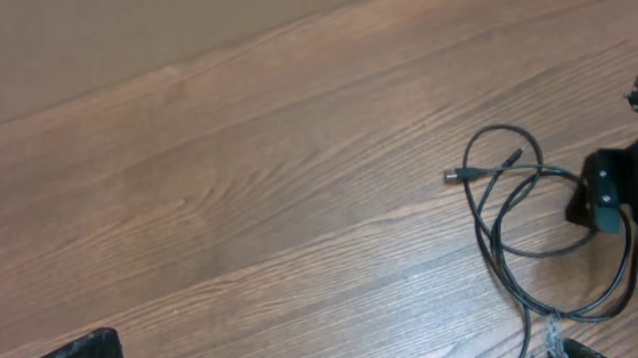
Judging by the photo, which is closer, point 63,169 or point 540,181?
point 540,181

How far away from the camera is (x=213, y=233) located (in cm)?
53.4

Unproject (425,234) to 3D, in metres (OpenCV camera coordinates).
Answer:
(0.122, 0.064, 0.486)

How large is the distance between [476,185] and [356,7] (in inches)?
14.31

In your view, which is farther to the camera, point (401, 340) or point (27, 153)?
point (27, 153)

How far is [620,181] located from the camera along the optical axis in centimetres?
33.0

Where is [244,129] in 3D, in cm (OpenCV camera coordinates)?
(-10.2, -6.7, 61.0)

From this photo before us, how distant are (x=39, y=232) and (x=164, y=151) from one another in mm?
190

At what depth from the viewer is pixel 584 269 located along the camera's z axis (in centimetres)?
43.6

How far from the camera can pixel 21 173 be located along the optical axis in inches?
25.12

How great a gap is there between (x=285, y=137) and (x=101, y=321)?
31.4cm

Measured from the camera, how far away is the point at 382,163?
21.43 inches

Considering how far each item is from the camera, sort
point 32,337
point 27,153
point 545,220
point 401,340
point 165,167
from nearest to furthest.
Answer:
1. point 401,340
2. point 545,220
3. point 32,337
4. point 165,167
5. point 27,153

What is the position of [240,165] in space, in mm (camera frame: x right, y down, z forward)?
(-103, -17, 580)

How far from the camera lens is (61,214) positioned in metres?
0.588

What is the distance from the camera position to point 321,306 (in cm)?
46.4

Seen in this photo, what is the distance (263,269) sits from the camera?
49.9cm

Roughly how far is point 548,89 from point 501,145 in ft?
0.363

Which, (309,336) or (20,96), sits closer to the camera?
(309,336)

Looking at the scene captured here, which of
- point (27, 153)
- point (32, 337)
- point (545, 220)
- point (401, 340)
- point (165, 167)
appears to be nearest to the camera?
point (401, 340)

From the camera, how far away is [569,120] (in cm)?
53.0

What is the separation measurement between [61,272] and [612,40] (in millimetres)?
785

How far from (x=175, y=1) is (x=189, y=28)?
1.81 inches
